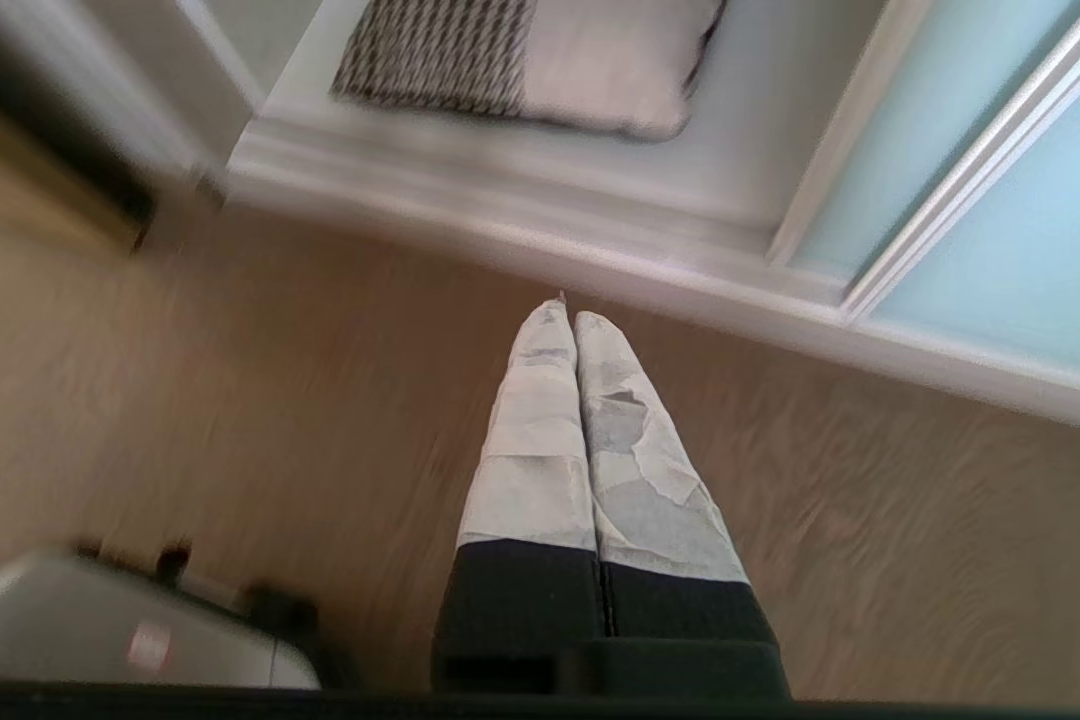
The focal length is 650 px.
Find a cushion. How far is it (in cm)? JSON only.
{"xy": [584, 63], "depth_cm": 66.7}
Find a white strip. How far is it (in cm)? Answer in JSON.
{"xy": [1002, 143], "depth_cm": 40.4}
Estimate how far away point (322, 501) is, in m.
0.748
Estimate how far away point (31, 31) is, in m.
0.636
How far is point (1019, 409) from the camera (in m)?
0.683
